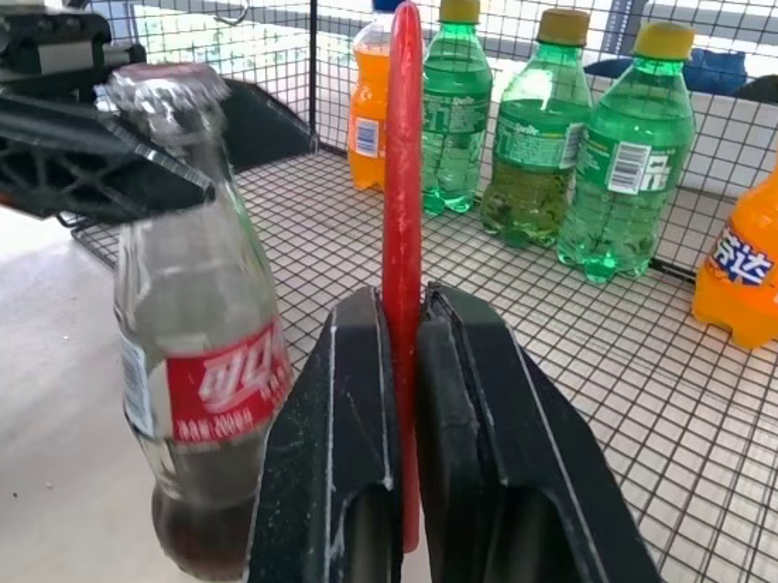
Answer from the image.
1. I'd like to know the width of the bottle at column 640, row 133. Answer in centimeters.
5.7 cm.
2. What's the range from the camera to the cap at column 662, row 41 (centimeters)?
30.6 cm.
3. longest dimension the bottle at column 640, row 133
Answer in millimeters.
162 mm.
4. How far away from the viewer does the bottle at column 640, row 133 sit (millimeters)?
313 mm.
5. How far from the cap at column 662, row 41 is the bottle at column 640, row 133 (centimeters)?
5.1 cm.
